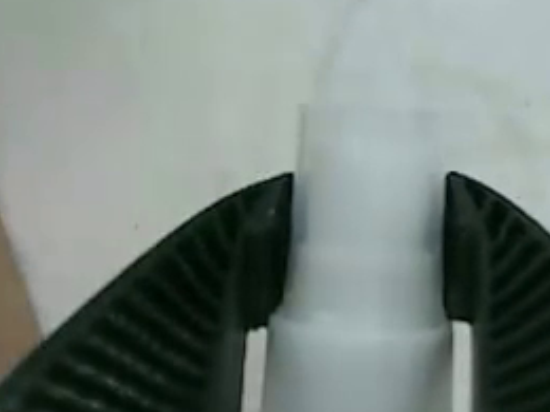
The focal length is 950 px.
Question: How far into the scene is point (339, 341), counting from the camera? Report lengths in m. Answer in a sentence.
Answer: Point (339, 341) appears at a camera distance of 0.131 m.

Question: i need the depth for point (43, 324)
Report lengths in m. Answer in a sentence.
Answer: The distance from the camera to point (43, 324) is 0.274 m.

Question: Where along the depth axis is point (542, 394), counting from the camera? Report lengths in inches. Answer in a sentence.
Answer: Point (542, 394) appears at a camera distance of 3.8 in.

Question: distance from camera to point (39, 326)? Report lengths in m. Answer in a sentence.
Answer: The range from the camera to point (39, 326) is 0.274 m.

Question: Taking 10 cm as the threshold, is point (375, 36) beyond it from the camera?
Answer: yes

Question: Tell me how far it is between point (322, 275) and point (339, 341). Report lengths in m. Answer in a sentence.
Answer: The distance separating point (322, 275) and point (339, 341) is roughly 0.009 m.

